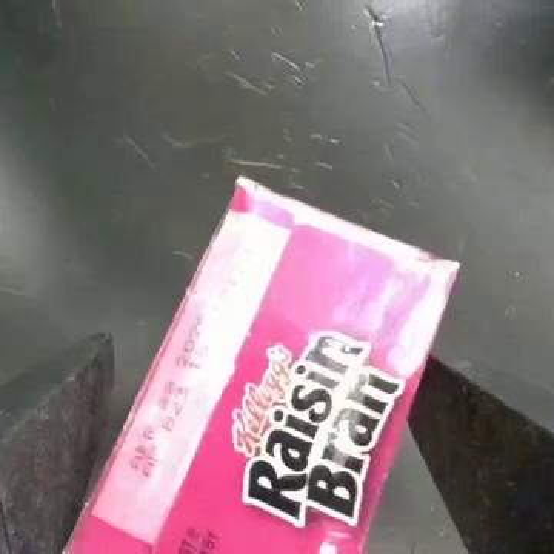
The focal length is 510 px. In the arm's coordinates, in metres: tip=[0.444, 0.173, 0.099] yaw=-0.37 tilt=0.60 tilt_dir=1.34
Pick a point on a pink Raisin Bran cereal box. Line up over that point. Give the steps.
Pink Raisin Bran cereal box: pixel (246, 470)
Spot straight below the gripper: (272, 365)
Gap right in the image ≈ -0.004 m
Gap up in the image ≈ -0.019 m
Image right, in the arm's axes = (cos(yaw), sin(yaw)) = (cos(-0.37), sin(-0.37)) = (0.932, -0.362)
Image up, in the arm's axes = (-sin(yaw), cos(yaw)) = (0.362, 0.932)
Move = gap right * image right + gap up * image up = -0.004 * (0.932, -0.362) + (-0.019) * (0.362, 0.932) = (-0.011, -0.016) m
Goal = tip + move = (0.444, 0.173) + (-0.011, -0.016) = (0.433, 0.157) m
Length of the move = sqrt((-0.011)^2 + (-0.016)^2) = 0.019 m
Lined up before the move (within 0.02 m)? 0.019 < 0.02, so yes
